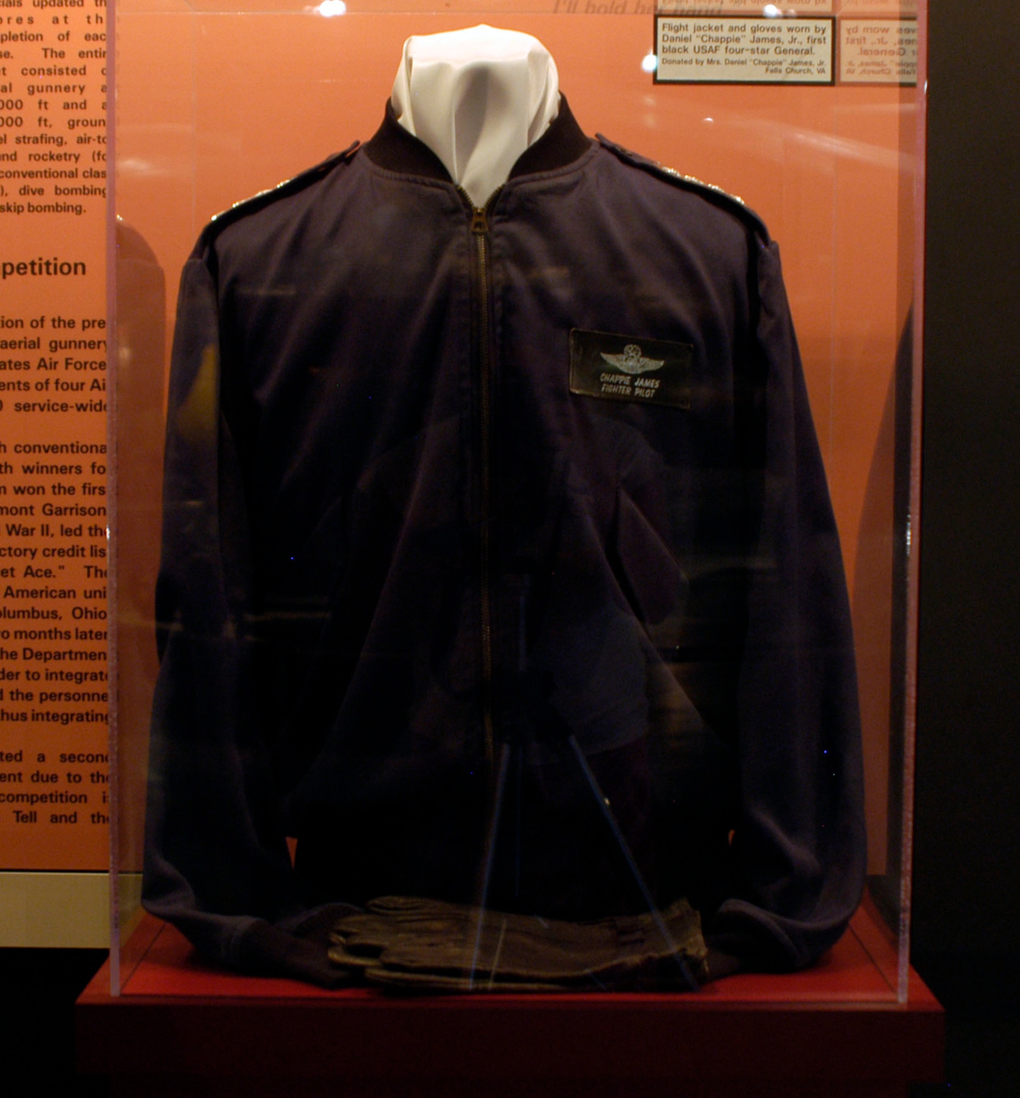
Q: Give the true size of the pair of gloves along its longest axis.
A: Measured along its longest side, the pair of gloves is about 29 cm.
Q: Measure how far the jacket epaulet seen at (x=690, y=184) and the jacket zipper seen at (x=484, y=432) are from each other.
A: A string stretched from the jacket epaulet seen at (x=690, y=184) to the jacket zipper seen at (x=484, y=432) would measure 28 cm.
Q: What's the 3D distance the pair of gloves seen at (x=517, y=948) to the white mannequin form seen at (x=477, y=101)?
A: The actual distance between the pair of gloves seen at (x=517, y=948) and the white mannequin form seen at (x=477, y=101) is close to 67 cm.
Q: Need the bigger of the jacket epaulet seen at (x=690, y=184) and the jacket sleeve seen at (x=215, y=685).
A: Out of the jacket epaulet seen at (x=690, y=184) and the jacket sleeve seen at (x=215, y=685), the one that is bigger in person is the jacket sleeve.
